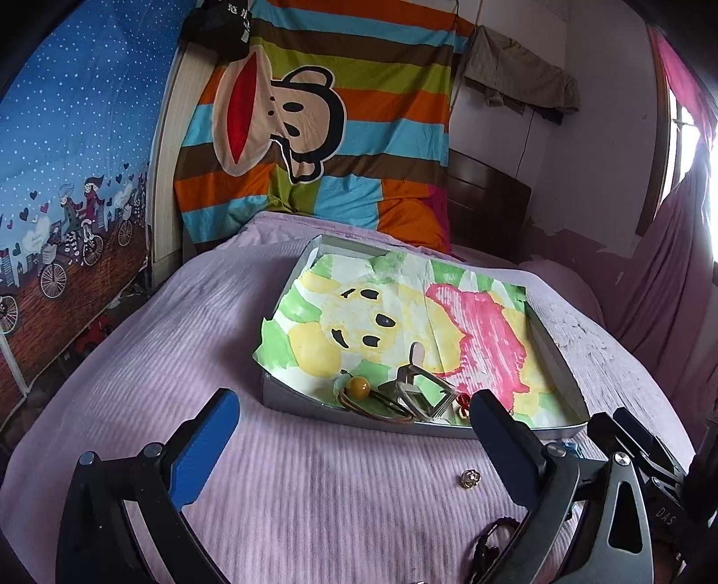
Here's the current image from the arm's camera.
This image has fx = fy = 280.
How far away does the surface at (331, 88) sit from the point where this was shot?
1. 6.4 inches
2. 22.3 inches
3. 11.9 inches
4. 41.6 inches
Answer: 4
Please determine how far apart the surface at (252, 130) and the surface at (514, 487) are.
1. 105.8 inches
2. 51.3 inches
Answer: 2
Check: the surface at (514, 487) nearer than 4 inches to camera?
1. Yes
2. No
Answer: 1
